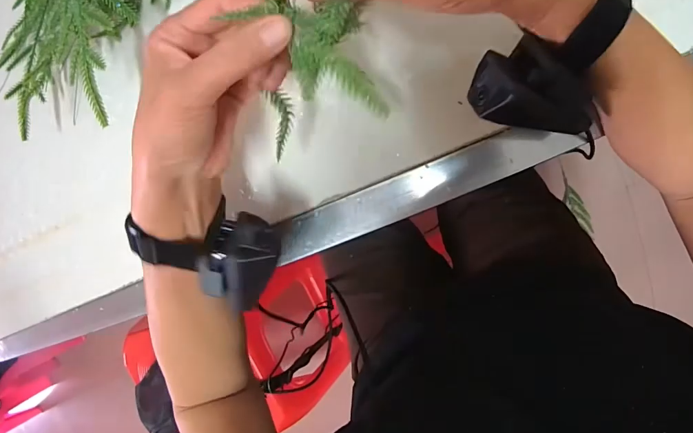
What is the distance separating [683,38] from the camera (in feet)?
0.703

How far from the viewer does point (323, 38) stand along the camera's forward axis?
17.4 centimetres

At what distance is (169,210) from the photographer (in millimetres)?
218

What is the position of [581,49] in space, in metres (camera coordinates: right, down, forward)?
(0.108, -0.076, 0.162)

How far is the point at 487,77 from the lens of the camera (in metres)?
0.183

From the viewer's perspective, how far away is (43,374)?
1451mm

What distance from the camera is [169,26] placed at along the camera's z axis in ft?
0.608

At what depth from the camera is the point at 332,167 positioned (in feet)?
0.931

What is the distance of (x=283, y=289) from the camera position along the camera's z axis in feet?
2.826

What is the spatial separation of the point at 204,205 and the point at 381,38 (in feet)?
0.514

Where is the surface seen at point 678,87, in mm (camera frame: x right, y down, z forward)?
(176, -65, 165)

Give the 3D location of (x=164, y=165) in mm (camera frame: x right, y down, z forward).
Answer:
(-92, -24, 197)

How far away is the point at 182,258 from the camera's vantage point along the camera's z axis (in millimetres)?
247

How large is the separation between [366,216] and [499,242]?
0.837ft
